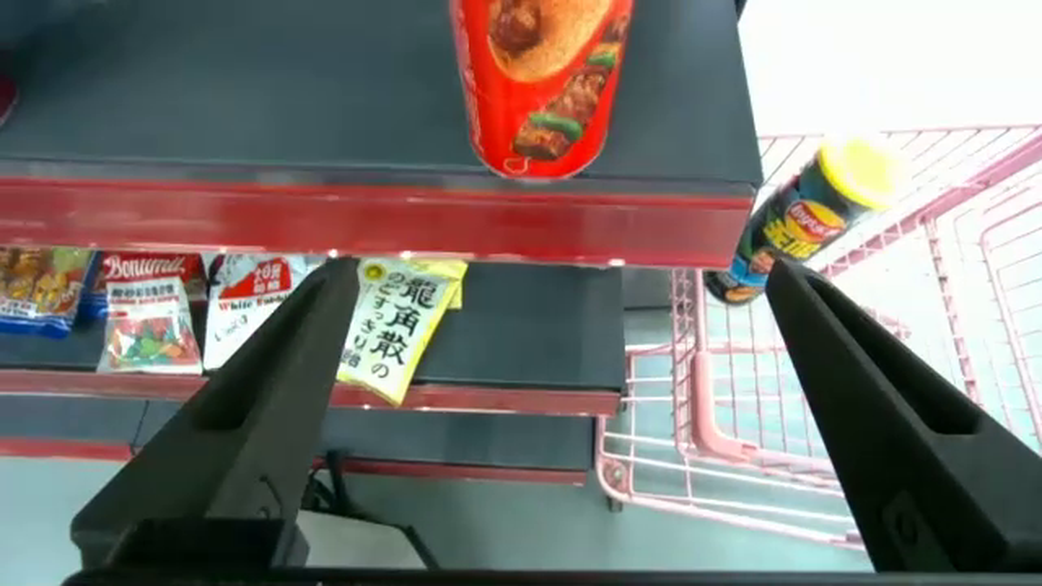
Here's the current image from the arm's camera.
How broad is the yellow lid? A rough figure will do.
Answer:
My estimate is 6 centimetres.
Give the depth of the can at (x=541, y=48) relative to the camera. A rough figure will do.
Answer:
Its depth is about 18 centimetres.
